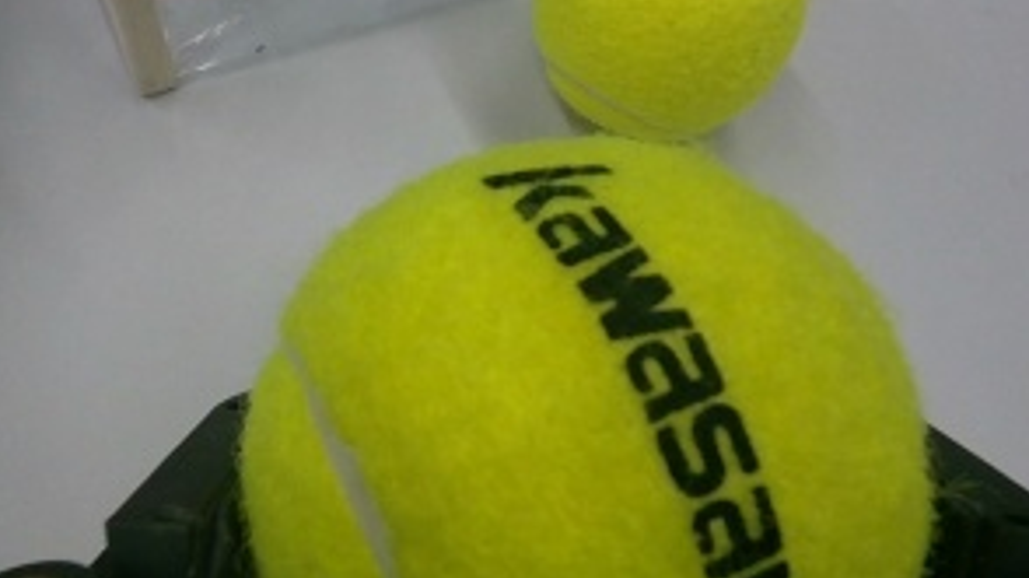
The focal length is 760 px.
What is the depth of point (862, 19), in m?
0.235
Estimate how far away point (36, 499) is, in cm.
17.2
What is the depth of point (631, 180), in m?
0.064
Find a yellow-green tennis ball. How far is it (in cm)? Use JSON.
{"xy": [666, 40], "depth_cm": 16.3}
